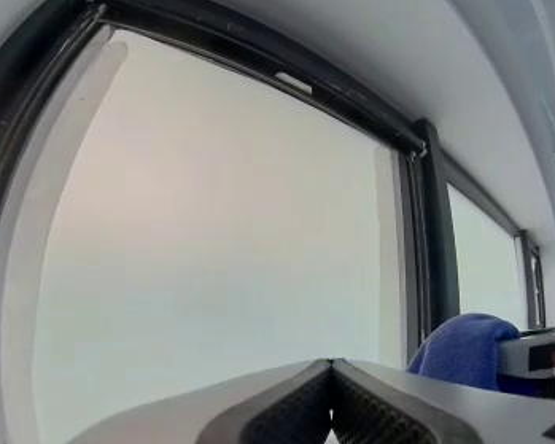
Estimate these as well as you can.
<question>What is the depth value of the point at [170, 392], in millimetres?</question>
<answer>~298 millimetres</answer>
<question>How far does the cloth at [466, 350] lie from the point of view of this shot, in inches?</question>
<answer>~5.0 inches</answer>
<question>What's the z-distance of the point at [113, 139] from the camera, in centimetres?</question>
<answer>~36.1 centimetres</answer>
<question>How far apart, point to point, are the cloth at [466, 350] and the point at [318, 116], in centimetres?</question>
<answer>~59.2 centimetres</answer>
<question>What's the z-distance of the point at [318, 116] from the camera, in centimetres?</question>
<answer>~59.0 centimetres</answer>
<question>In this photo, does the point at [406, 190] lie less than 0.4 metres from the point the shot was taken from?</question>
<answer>No</answer>
